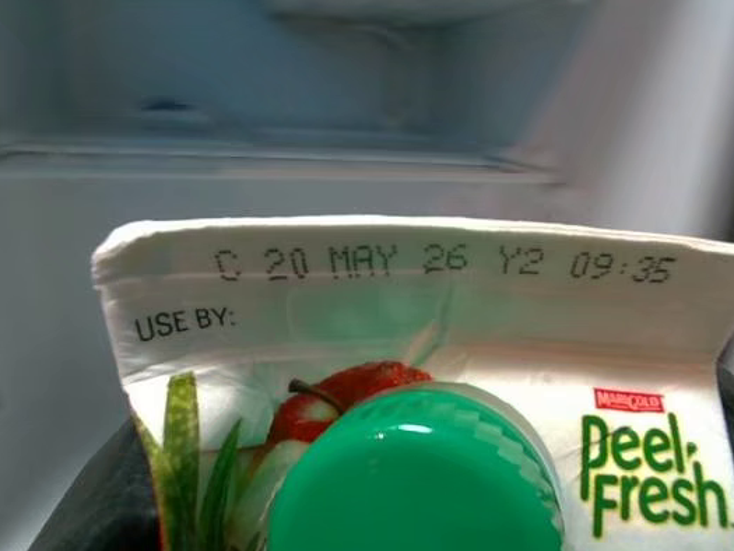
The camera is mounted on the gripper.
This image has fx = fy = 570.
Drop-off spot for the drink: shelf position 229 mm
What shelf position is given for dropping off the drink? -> 229 mm
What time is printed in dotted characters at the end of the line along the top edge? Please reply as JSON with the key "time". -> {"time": "09:35"}
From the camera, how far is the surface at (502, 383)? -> About 6.9 cm
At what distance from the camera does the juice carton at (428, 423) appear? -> About 6.0 cm
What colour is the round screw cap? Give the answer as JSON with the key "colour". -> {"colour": "green"}
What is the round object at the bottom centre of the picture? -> It is the plastic cap of a drink carton.
